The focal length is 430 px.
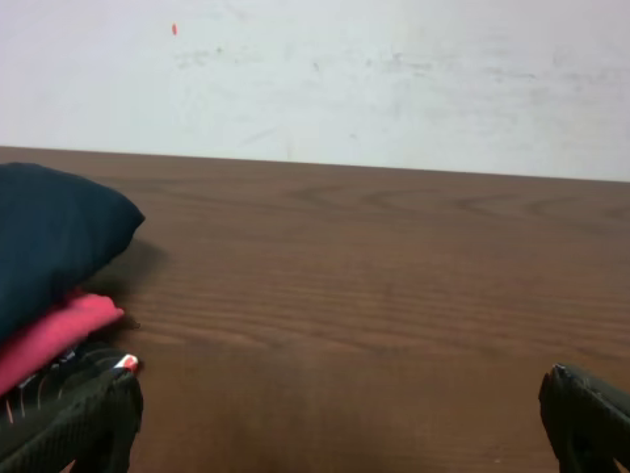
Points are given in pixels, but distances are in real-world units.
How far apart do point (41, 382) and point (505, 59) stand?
569 millimetres

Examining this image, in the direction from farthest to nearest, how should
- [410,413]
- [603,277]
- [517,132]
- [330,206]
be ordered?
[517,132] > [330,206] > [603,277] > [410,413]

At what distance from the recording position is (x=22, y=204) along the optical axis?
0.274 metres

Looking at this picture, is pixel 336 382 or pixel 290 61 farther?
pixel 290 61

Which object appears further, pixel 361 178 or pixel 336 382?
pixel 361 178

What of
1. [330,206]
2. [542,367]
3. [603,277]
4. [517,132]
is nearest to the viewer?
[542,367]

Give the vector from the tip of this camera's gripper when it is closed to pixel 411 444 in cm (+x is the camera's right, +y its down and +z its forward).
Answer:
(5.4, 9.4, 16.2)

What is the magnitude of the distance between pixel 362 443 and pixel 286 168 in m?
0.408

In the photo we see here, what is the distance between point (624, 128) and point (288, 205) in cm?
47.1

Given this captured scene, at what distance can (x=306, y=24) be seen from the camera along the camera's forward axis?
51.7 centimetres

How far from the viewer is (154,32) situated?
536 millimetres

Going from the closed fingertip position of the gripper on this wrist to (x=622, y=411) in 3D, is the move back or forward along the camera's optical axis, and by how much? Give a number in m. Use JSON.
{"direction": "back", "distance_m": 0.024}

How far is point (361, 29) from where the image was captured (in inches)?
20.24

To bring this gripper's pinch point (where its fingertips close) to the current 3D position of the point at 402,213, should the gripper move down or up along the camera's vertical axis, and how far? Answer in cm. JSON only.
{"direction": "up", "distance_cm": 6.1}

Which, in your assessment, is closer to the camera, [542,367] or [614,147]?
[542,367]

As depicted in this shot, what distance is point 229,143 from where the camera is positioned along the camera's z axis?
60.5 cm

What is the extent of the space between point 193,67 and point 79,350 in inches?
15.51

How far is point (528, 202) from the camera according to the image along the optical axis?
20.94 inches

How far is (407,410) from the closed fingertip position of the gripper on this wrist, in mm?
206

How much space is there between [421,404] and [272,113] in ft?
1.396

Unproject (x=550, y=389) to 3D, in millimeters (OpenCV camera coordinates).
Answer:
(53, 35, 93)

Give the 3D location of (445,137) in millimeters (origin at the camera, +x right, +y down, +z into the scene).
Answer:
(181, -137, 578)

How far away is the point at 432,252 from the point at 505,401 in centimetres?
17.7

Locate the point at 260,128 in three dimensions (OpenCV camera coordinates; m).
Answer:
(-0.073, -0.148, 0.590)

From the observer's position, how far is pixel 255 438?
0.260m

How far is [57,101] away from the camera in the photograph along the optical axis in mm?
590

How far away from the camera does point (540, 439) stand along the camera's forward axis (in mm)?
259
